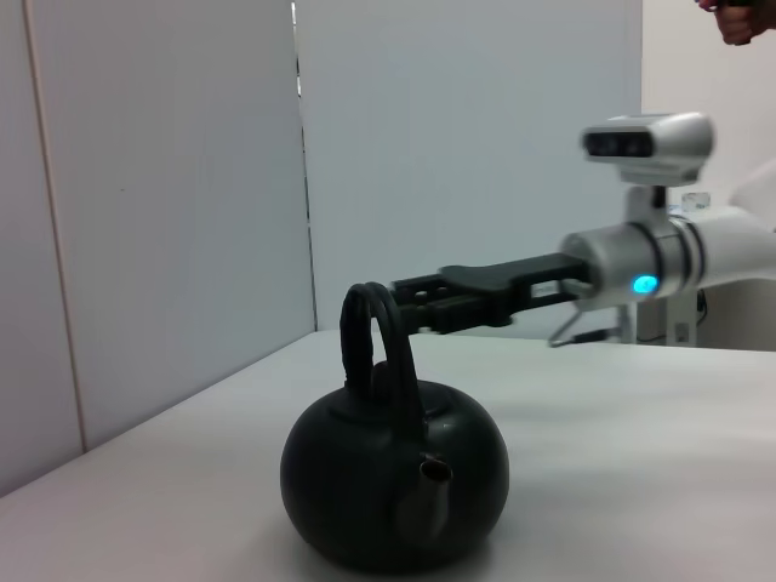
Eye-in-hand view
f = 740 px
Can you estimate how wide the spout at <424, 509> actually is (centimetres)? Answer in JSON.
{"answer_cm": 2.2}

How far is the teapot at <394, 466> away from the handle at <367, 302> (centimetres)? Answer in JSON.
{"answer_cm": 9.7}

